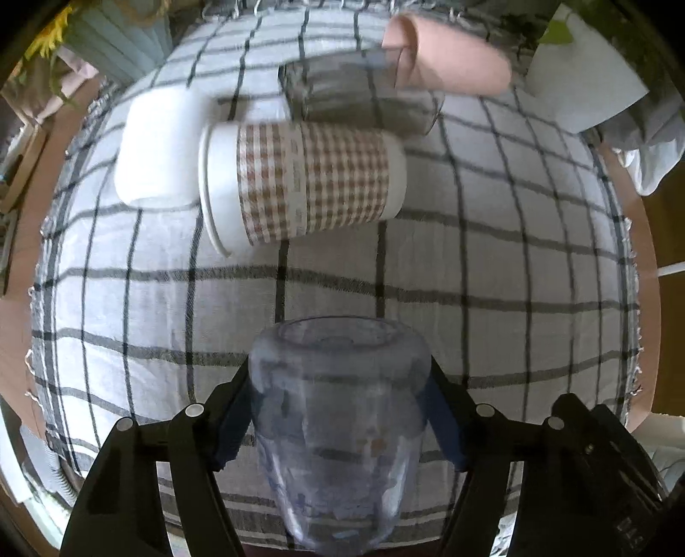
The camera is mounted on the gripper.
[INFO] viewer distance to the surface at (153, 278): 14.6 centimetres
[INFO] camera-to-surface at (352, 463) distance: 7.1 centimetres
[INFO] camera depth of the surface at (480, 273): 15.7 centimetres
[INFO] 3D dist the surface at (373, 298) to the surface at (506, 411): 12.8 centimetres
[INFO] sensor-to-surface at (433, 465) distance: 13.9 centimetres
[INFO] the surface at (153, 278) ↔ the surface at (433, 465) distance: 22.6 centimetres
